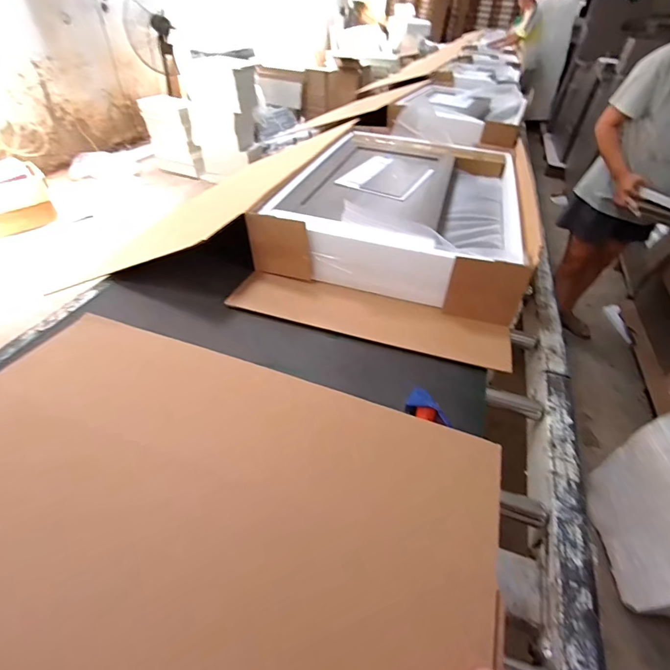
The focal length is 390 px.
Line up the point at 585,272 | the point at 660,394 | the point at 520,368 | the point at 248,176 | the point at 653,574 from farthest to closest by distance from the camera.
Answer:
the point at 248,176 → the point at 585,272 → the point at 660,394 → the point at 653,574 → the point at 520,368

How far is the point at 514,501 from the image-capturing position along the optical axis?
0.582 m

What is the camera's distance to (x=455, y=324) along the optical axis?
2.553 ft

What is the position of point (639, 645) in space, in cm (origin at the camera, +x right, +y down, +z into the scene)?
(85.5, 87.0, 109.3)

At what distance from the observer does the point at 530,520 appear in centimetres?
55.8

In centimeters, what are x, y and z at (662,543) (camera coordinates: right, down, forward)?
(87.0, 55.1, 102.0)

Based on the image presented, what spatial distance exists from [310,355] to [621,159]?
1480 mm

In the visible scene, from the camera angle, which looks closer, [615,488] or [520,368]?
[520,368]

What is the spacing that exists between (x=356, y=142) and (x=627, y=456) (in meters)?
1.333

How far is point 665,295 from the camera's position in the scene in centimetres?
171.3

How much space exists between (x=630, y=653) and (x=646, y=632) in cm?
7.6

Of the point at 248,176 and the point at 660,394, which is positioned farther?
the point at 248,176

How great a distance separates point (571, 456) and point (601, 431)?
1.238 meters

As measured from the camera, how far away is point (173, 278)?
0.861 m

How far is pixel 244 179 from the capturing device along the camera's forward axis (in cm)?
232.1

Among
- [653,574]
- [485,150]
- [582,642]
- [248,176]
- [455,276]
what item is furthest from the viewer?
[248,176]

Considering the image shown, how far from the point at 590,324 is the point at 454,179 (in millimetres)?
1515

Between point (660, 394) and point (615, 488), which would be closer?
point (615, 488)

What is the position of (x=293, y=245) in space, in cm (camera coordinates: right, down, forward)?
(-9.4, -20.3, 86.0)

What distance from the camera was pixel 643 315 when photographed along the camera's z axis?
189.5 centimetres

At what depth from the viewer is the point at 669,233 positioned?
1.762m

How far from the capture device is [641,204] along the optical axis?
1356mm

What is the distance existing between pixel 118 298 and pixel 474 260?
74.1 centimetres
